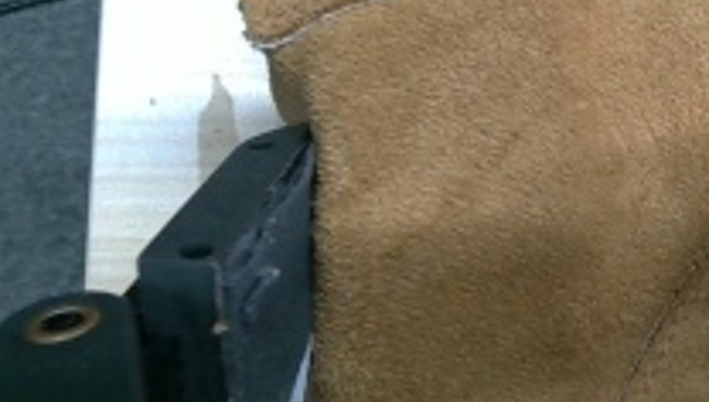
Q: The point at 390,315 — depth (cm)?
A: 8.5 cm, roughly.
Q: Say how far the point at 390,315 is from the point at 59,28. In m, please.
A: They're about 0.853 m apart.
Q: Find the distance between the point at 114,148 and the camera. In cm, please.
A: The depth is 20.5 cm.
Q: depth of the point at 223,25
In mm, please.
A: The depth is 212 mm.
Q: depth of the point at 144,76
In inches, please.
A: About 8.2 in from the camera.
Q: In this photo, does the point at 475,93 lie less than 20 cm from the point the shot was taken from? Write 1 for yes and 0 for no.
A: 1
